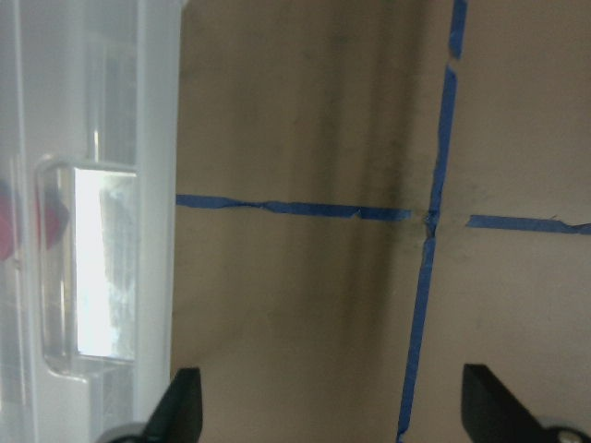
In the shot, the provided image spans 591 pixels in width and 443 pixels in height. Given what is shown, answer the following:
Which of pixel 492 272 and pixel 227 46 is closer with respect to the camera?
pixel 227 46

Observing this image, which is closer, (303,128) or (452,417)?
(303,128)

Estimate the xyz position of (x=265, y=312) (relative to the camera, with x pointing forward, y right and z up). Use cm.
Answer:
(36.1, -3.0, -7.9)

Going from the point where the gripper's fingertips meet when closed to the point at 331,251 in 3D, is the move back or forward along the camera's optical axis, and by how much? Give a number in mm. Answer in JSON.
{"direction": "forward", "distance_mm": 190}

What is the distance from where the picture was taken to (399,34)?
31.5cm

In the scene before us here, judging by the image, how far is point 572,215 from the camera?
33.9cm

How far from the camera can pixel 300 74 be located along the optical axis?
12.71 inches

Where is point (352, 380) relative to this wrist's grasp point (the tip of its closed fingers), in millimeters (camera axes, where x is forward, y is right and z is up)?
(212, 34, -81)

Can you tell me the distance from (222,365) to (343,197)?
0.179m

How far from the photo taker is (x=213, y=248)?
0.351m

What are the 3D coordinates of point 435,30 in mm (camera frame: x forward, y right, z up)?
(314, 99, 138)

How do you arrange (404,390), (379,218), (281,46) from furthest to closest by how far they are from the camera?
(404,390), (379,218), (281,46)

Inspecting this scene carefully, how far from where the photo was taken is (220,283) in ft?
1.172

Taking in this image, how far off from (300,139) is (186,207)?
107 millimetres

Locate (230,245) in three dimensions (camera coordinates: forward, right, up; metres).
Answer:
(0.350, -0.058, -0.022)

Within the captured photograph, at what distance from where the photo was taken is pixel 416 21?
0.313 m

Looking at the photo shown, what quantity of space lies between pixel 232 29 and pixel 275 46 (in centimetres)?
3.4

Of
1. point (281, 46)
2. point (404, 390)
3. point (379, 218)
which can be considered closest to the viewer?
point (281, 46)

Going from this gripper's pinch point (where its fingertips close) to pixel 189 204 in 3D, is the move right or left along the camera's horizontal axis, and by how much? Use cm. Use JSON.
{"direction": "left", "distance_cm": 10.1}

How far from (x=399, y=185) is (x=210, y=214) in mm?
153

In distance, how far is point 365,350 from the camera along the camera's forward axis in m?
0.366

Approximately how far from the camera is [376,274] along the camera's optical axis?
1.156 ft

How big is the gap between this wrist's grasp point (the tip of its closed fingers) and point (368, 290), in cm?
20.1

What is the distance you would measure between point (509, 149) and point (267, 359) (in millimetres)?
262

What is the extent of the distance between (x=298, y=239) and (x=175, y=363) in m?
0.155

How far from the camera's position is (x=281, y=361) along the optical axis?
37.0 centimetres

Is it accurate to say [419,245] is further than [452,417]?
No
